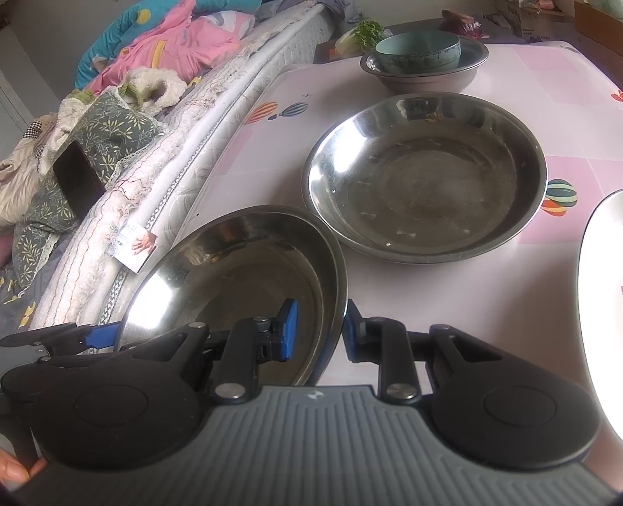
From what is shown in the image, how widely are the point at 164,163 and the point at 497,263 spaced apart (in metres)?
0.46

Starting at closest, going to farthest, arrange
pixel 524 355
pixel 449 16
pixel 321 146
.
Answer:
pixel 524 355 < pixel 321 146 < pixel 449 16

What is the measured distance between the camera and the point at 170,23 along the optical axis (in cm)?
62.2

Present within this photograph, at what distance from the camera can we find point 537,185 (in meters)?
0.16

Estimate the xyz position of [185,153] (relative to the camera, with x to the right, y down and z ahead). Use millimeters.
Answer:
(-228, -146, 460)

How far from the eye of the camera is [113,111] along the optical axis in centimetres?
44.3

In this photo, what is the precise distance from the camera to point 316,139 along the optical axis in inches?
13.28

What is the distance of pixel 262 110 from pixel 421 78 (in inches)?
10.92

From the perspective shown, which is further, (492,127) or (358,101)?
(358,101)

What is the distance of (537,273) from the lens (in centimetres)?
15.5

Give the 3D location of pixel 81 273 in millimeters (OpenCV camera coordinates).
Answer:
(-290, 45, 272)

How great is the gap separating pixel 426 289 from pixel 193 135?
1.529 feet

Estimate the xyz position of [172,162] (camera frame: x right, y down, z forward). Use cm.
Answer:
(-23.7, -12.3, 42.7)

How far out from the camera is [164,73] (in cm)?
57.9

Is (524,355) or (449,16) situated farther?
(449,16)

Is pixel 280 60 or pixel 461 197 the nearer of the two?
pixel 461 197

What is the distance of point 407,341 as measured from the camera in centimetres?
8.0

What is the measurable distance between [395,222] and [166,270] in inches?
7.31

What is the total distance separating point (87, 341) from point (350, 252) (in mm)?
231

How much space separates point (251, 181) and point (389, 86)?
0.21 m

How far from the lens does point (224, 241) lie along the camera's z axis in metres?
0.21

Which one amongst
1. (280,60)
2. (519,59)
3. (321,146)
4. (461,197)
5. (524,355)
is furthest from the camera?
(280,60)

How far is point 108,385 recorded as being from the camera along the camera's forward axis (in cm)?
4.7
